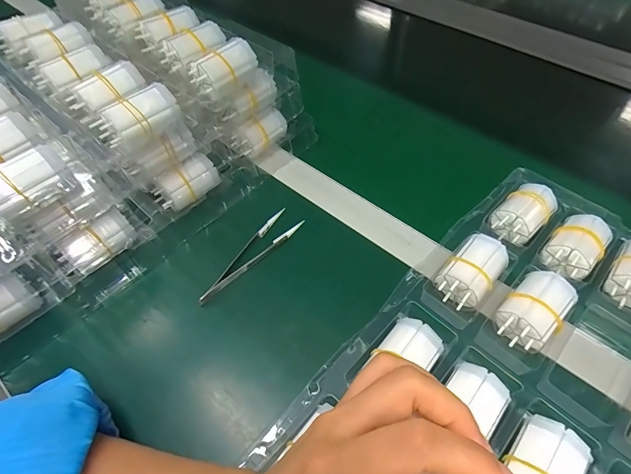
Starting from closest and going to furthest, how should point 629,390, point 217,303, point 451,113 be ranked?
point 629,390
point 217,303
point 451,113

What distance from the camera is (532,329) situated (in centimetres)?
27.7

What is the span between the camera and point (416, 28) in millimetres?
1119

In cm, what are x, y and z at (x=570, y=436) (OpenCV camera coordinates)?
(16.0, 12.5, 23.4)

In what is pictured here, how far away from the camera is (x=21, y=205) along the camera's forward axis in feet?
0.899

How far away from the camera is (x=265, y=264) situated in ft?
1.525

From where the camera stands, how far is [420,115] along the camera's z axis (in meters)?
1.235

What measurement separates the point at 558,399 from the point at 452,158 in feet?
3.538

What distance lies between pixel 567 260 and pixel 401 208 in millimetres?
998

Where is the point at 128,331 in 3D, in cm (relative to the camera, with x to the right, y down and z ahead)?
(-19.7, 9.9, 39.4)

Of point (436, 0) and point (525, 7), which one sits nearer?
point (436, 0)

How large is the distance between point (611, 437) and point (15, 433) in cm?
38.1

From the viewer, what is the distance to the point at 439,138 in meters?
1.243

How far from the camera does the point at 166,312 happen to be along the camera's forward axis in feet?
1.371

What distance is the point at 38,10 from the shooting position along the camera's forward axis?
1.346 feet

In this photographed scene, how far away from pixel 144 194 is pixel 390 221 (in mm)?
247

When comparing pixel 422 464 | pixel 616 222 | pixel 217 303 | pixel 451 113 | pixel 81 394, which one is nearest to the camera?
pixel 422 464

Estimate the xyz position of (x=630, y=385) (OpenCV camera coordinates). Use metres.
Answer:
(0.242, 0.114, 0.288)

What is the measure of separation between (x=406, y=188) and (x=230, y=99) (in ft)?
3.349

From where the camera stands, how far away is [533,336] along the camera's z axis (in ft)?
0.908

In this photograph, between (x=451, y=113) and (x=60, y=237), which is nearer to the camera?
(x=60, y=237)

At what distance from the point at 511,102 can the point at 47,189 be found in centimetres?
130.2

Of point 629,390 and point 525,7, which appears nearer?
point 629,390
